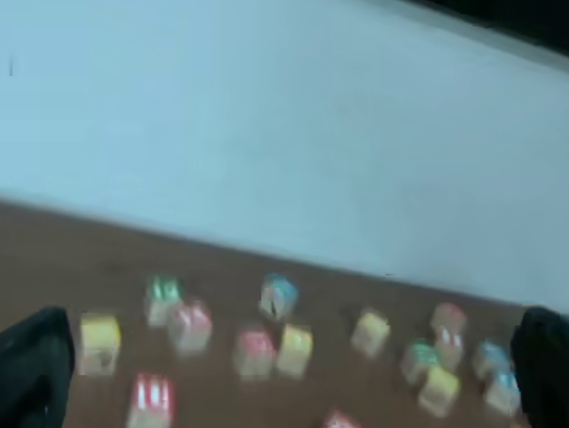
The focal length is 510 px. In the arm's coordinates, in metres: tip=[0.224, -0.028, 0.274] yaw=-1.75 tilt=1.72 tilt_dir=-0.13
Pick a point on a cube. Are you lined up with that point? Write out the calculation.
Cube: pixel (153, 400)
Where the gripper would land if lowered vertically: below the picture
Offset right in the picture ≈ -0.024 m
Offset up in the picture ≈ 0.230 m
Picture right, in the arm's axes = (cos(yaw), sin(yaw)) = (cos(-1.75), sin(-1.75)) = (-0.178, -0.984)
Picture up, in the arm's axes = (-sin(yaw), cos(yaw)) = (0.984, -0.178)
Move = offset right · picture right + offset up · picture up = -0.024 · (-0.178, -0.984) + 0.230 · (0.984, -0.178) = (0.231, -0.017) m
New position = tip + move = (0.224, -0.028) + (0.231, -0.017) = (0.455, -0.045) m
Distance to move = √(0.231² + (-0.017)²) = 0.232 m
Lined up (within 0.02 m)? 0.232 ≥ 0.02, so no
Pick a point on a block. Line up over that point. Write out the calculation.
Block: pixel (97, 326)
Where the gripper would land if lowered vertically: below the picture
Offset right in the picture ≈ -0.092 m
Offset up in the picture ≈ 0.294 m
Picture right, in the arm's axes = (cos(yaw), sin(yaw)) = (cos(-1.75), sin(-1.75)) = (-0.178, -0.984)
Picture up, in the arm's axes = (-sin(yaw), cos(yaw)) = (0.984, -0.178)
Move = offset right · picture right + offset up · picture up = -0.092 · (-0.178, -0.984) + 0.294 · (0.984, -0.178) = (0.306, 0.038) m
New position = tip + move = (0.224, -0.028) + (0.306, 0.038) = (0.530, 0.010) m
Distance to move = √(0.306² + 0.038²) = 0.308 m
Lined up before the move (within 0.02 m)? 0.308 ≥ 0.02, so no
